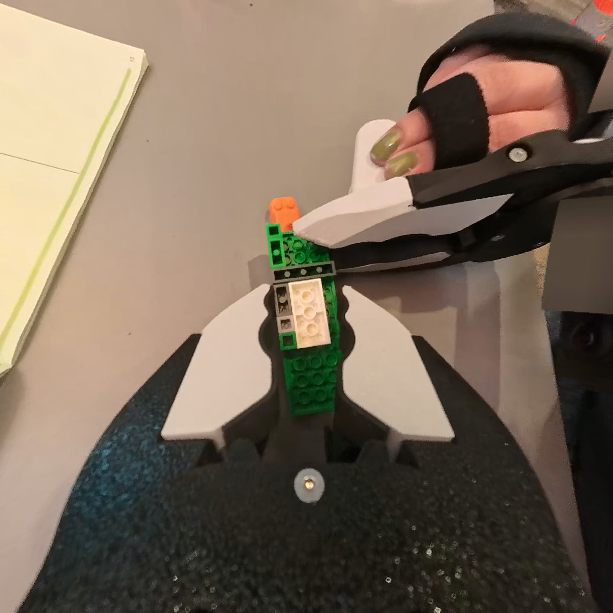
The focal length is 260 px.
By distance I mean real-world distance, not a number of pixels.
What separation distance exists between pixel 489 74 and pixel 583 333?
0.124 metres

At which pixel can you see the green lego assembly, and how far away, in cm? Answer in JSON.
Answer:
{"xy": [310, 371], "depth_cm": 13.0}

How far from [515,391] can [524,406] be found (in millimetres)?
11

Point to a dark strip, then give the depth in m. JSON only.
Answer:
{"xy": [303, 272], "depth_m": 0.132}

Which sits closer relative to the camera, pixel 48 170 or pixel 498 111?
pixel 498 111

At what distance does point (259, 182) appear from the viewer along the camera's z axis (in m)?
0.171

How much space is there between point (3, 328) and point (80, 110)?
0.423 feet

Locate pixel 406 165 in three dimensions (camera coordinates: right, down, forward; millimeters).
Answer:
(42, -60, 109)

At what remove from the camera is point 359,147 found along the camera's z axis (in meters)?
0.121

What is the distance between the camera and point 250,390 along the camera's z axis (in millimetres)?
73

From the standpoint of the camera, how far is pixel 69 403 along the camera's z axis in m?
0.117

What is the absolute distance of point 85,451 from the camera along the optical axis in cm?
11.4

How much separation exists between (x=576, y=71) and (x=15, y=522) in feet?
0.959

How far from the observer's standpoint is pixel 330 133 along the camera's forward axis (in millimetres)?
197

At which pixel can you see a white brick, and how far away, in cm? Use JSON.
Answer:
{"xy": [310, 313], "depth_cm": 12.6}

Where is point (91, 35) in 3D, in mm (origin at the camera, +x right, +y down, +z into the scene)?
(-135, -170, 162)

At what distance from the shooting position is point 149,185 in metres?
0.152

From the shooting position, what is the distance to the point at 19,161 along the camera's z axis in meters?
0.135

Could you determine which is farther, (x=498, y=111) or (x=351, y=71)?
(x=351, y=71)

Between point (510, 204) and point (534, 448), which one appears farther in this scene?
point (534, 448)

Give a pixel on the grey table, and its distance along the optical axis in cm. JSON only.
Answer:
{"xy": [206, 139], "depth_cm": 16.9}
